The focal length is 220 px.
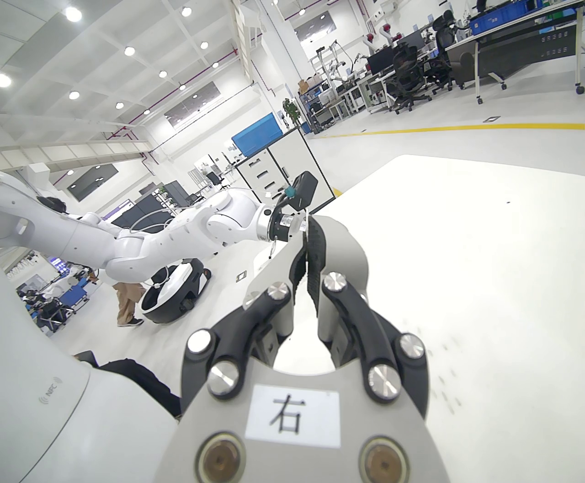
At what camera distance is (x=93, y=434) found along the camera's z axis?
24.6cm

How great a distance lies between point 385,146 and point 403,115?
1.288 m

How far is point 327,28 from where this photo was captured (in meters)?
5.754

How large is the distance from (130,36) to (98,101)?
1.871 meters

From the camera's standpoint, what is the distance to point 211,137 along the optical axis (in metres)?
6.219

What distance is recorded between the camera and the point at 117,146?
5593 mm

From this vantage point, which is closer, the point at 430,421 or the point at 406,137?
the point at 430,421

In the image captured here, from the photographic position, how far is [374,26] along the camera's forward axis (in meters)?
5.564

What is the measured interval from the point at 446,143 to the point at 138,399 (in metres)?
2.761

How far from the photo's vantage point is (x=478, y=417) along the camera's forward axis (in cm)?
18.2

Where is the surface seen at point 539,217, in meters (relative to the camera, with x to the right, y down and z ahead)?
(0.334, -0.020, 0.293)

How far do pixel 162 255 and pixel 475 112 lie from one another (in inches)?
126.91

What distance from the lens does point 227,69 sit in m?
5.930

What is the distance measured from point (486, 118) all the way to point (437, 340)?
2815 millimetres

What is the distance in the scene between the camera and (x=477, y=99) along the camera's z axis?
8.116ft

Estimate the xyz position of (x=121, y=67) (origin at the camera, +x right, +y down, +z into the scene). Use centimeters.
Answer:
(-360.7, -327.5, 396.3)

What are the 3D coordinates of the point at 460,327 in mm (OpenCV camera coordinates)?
(185, 111, 249)

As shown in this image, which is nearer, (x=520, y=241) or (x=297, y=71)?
(x=520, y=241)

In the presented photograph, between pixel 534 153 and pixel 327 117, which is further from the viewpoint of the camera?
pixel 327 117

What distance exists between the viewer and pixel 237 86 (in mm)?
6111

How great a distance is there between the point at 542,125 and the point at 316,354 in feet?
7.880

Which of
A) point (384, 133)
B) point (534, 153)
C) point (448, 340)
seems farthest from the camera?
point (384, 133)

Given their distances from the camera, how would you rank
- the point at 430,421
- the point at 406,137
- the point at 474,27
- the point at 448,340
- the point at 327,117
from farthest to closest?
1. the point at 327,117
2. the point at 406,137
3. the point at 474,27
4. the point at 448,340
5. the point at 430,421
